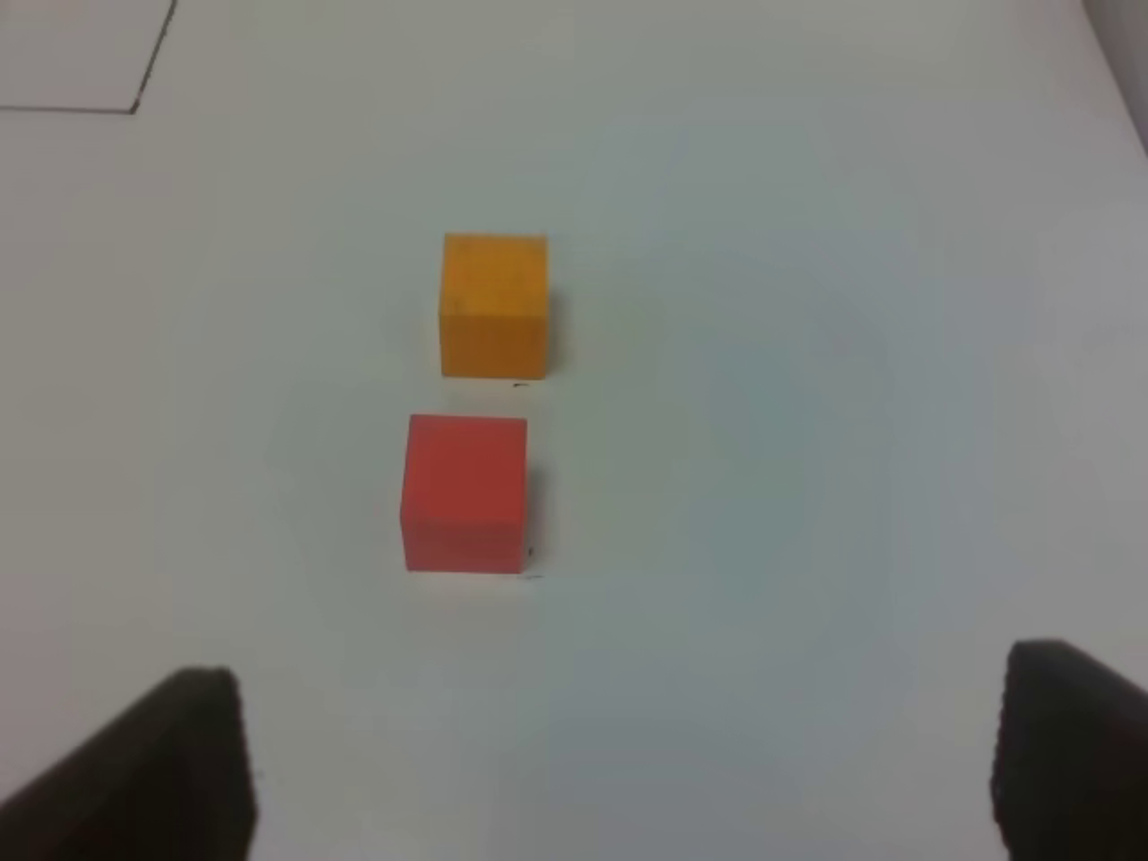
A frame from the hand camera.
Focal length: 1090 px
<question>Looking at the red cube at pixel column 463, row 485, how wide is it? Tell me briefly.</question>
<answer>roughly 40 mm</answer>
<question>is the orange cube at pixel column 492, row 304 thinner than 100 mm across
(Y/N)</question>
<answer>Y.</answer>
